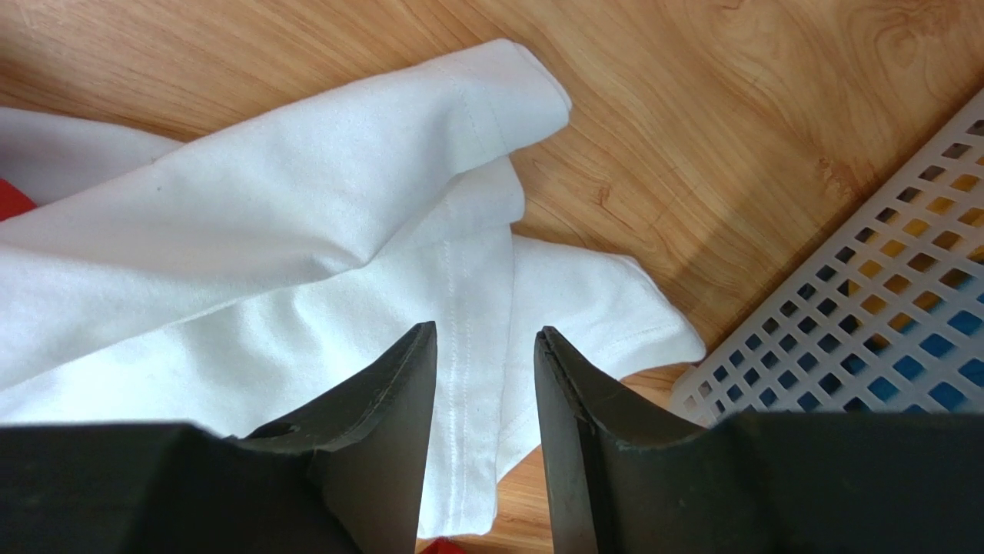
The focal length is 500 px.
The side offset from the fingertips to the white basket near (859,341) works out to fourteen centimetres right.
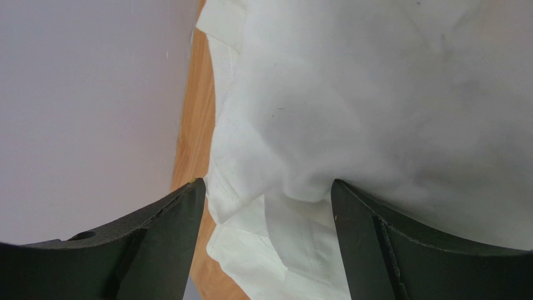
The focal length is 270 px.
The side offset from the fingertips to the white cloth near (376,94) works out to five centimetres right.
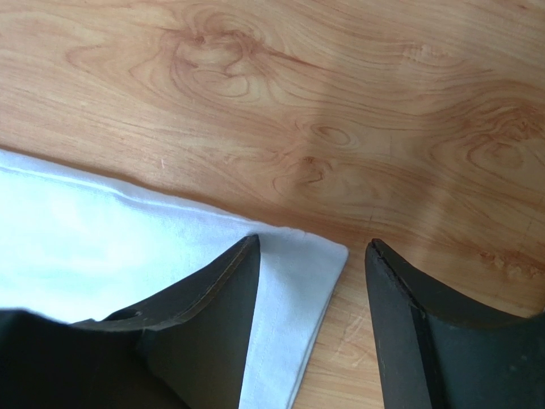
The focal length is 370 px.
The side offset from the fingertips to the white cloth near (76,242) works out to ten centimetres left.
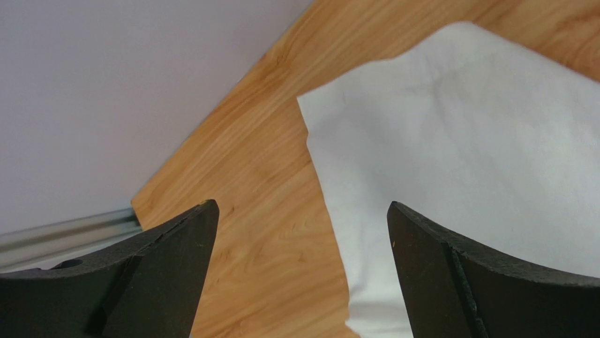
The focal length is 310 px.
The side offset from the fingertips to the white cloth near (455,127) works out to ten centimetres right.
